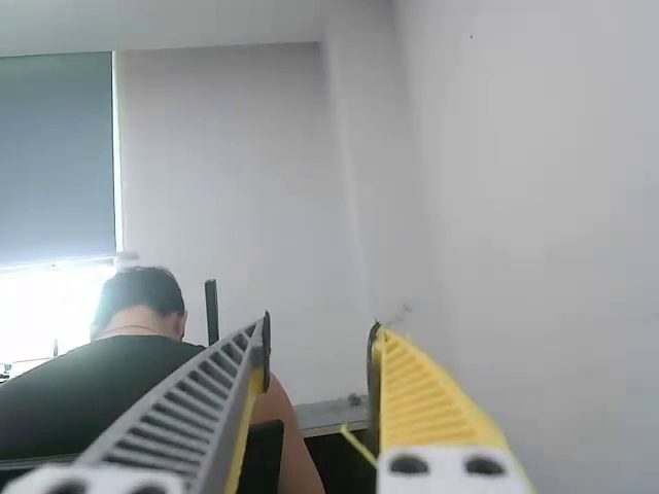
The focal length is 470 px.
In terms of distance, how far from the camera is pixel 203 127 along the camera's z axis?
1.91 m

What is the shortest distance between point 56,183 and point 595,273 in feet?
6.13

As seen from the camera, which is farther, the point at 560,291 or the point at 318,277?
the point at 318,277

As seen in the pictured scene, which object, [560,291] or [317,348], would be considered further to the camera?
[317,348]

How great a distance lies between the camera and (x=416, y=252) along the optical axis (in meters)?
1.70

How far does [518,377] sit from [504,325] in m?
0.13

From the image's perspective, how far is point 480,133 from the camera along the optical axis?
1287 mm

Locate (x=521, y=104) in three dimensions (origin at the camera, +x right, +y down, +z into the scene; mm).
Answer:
(479, -320, 1101)

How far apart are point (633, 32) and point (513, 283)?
621 millimetres

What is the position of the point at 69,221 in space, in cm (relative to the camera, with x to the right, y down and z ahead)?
(-97.7, -7.6, 185.5)

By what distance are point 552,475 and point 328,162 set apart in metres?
1.28

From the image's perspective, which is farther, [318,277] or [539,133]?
[318,277]

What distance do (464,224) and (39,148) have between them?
165.8cm

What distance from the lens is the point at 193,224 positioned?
1858 millimetres

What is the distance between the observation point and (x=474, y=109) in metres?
1.31

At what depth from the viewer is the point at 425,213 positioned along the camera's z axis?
1688mm

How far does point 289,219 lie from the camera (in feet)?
6.12

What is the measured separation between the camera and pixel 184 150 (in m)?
1.89

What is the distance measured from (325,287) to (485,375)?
0.69 meters

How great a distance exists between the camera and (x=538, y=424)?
1146 millimetres

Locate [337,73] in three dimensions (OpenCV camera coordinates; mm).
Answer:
(77, -638, 1786)
